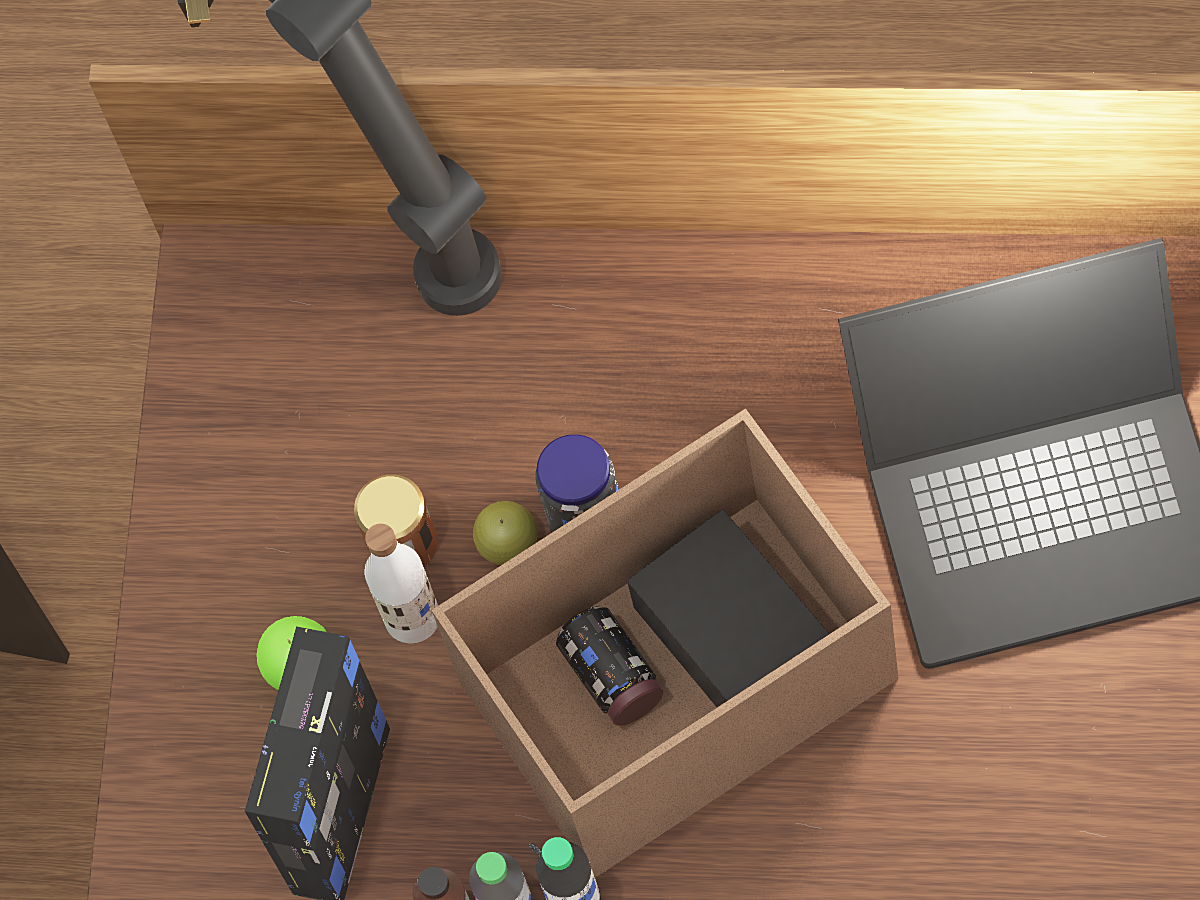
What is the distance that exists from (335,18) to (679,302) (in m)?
0.602

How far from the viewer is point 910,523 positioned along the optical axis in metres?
4.423

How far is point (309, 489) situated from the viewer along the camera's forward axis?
4521 millimetres

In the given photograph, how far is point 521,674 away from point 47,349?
129.2 cm

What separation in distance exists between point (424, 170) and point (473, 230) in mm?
242

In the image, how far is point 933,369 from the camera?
4.372 m

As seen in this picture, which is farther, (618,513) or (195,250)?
(195,250)

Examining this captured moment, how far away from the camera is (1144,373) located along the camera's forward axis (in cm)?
442.2

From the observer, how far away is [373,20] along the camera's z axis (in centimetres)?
561.4

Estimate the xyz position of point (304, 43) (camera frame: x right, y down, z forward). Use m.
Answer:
(-0.293, -0.403, 4.159)

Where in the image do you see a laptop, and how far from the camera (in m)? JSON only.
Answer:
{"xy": [1031, 452], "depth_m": 4.441}

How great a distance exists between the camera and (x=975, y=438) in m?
4.444

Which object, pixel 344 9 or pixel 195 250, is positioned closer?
pixel 344 9

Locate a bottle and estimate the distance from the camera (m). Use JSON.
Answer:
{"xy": [498, 878], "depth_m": 4.198}

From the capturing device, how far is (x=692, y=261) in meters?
4.580

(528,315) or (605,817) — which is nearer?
(605,817)

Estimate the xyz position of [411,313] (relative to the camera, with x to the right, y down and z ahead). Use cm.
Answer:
(-20.6, -14.9, 459.0)

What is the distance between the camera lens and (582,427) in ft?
14.819

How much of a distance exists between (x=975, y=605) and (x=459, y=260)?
0.665 m
